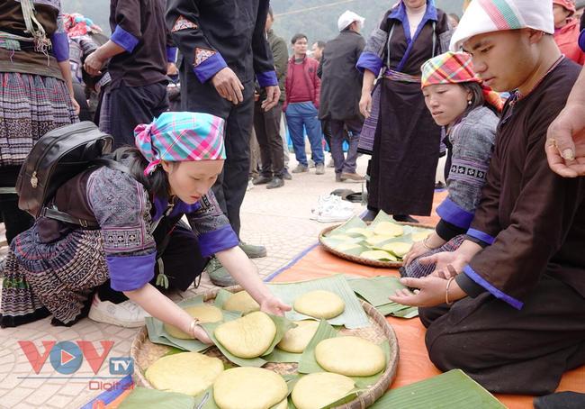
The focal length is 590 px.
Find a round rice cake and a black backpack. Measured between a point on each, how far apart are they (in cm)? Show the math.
Round rice cake: at (184, 373), depth ≈ 155.2 cm
Black backpack: at (60, 167), depth ≈ 180.5 cm
Gap across the image ≈ 69.7 cm
Depth gap = 180.5 - 155.2 = 25.3 cm
Distance = √(gap across the image² + depth gap²) = √(69.7² + 25.3²) = 74.1 cm
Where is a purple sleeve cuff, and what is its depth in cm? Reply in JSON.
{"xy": [491, 288], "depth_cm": 149.7}
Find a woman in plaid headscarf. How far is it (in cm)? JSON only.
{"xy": [463, 146], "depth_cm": 199.5}
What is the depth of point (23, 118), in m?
2.194
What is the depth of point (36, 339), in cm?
186.5
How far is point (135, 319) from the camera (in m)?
1.934
